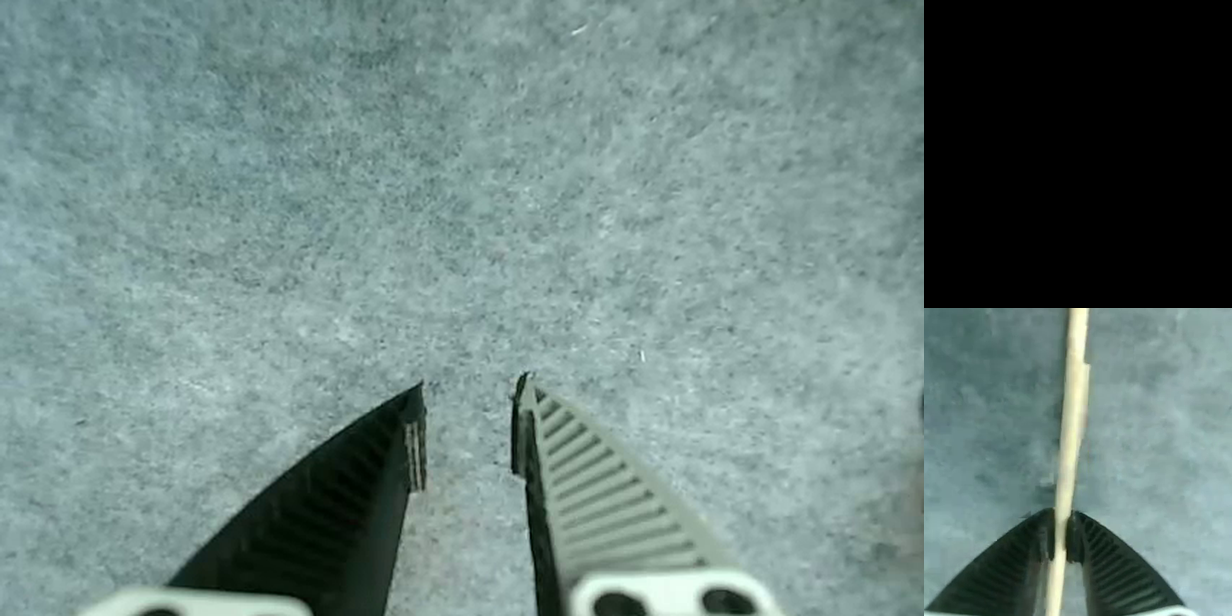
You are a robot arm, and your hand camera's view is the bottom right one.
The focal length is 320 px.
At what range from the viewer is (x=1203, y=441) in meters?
0.12

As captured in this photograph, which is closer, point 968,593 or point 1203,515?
point 968,593

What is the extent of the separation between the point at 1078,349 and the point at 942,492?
0.08 m

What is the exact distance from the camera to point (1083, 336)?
0.12 metres

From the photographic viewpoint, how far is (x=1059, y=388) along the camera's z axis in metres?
0.12

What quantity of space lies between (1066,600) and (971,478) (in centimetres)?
6.6

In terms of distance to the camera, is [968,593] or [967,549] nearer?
[968,593]

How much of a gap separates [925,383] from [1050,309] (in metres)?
0.06

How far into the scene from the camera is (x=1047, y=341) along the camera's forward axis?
11.7 centimetres

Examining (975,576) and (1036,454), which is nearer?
(975,576)

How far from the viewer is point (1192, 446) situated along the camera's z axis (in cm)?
12.1

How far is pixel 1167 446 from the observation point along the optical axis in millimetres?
123

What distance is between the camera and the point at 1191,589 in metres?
0.14

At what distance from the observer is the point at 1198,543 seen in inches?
5.15

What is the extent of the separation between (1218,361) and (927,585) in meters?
0.15

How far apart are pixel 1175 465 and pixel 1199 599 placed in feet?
0.20

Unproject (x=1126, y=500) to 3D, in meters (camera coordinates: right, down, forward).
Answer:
(0.020, 0.016, 0.129)

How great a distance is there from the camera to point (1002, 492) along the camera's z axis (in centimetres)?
13.2

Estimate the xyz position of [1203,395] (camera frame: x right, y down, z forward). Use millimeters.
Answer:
(46, -24, 116)

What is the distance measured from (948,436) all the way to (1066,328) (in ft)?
0.20

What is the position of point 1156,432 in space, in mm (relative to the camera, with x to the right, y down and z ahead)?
(30, -11, 122)
